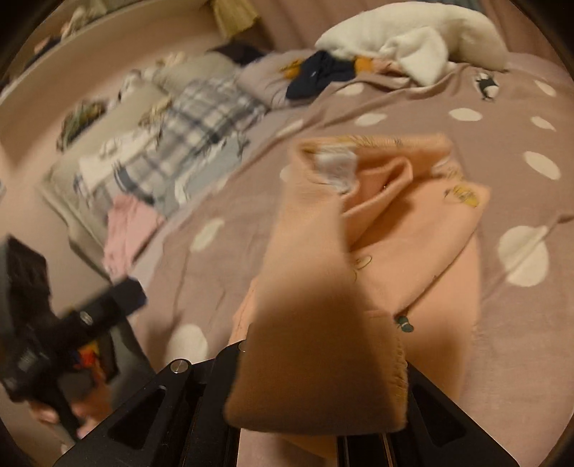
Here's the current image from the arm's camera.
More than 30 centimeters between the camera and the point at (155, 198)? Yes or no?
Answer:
Yes.
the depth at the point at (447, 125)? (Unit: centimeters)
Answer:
Roughly 23.6 centimeters.
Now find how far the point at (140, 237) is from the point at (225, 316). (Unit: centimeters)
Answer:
Roughly 34.5 centimeters.
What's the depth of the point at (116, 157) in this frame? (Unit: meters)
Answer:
Roughly 0.476 meters.
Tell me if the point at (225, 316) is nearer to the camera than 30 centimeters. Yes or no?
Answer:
Yes.
